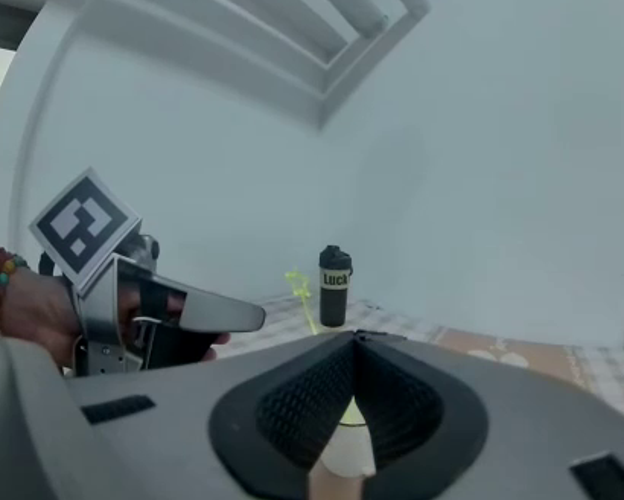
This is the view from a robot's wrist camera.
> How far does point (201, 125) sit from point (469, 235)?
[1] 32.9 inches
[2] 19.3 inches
1
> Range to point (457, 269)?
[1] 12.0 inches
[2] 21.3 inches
2
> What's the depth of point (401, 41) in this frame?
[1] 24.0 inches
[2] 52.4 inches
1
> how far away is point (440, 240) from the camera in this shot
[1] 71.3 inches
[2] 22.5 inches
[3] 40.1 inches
2
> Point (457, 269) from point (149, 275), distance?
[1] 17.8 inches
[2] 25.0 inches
2
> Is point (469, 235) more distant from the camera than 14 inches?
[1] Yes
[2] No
1
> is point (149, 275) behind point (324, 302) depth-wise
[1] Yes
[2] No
2
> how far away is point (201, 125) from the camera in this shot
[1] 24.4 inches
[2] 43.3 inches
1
